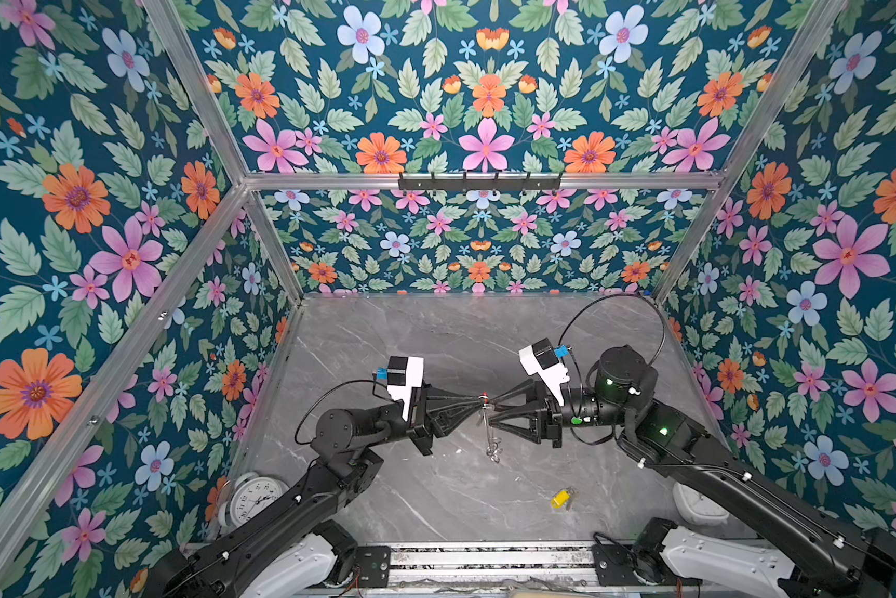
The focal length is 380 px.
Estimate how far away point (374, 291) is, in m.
1.262
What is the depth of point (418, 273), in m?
1.202
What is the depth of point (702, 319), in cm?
106.6
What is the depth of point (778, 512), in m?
0.428
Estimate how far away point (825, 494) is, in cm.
72.1
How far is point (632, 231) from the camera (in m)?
1.089
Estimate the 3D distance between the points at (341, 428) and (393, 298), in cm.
76.7
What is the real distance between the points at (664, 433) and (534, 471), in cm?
44.0
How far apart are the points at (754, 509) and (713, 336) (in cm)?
70.4
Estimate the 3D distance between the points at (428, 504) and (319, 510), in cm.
36.0
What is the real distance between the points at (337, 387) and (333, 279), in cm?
83.2
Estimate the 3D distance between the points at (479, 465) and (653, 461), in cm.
47.2
